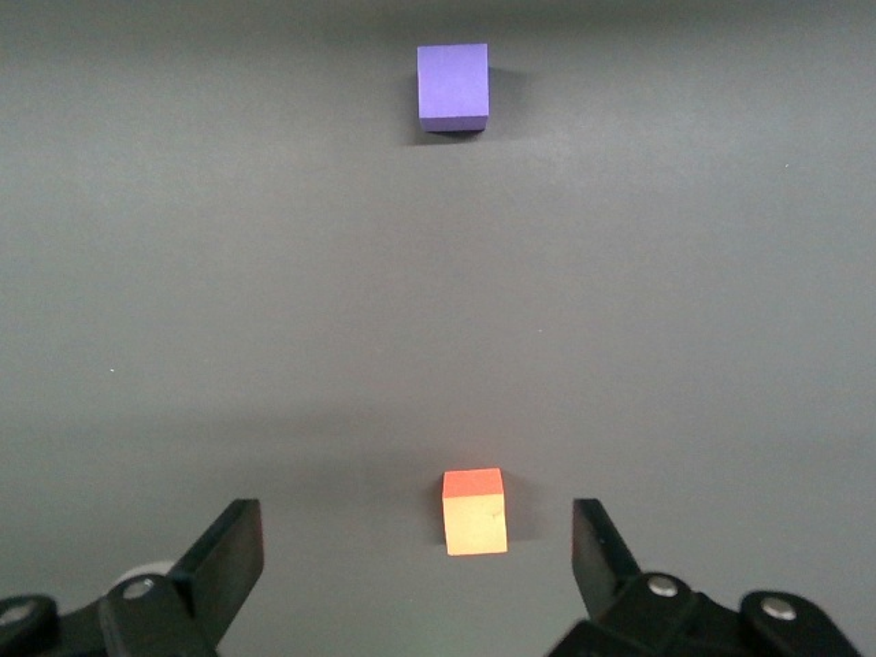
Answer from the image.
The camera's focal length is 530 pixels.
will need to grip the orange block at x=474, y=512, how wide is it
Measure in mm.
roughly 63 mm
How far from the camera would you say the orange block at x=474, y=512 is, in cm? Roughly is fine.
53 cm, roughly.
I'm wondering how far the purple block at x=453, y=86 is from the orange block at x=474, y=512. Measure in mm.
The distance is about 400 mm.
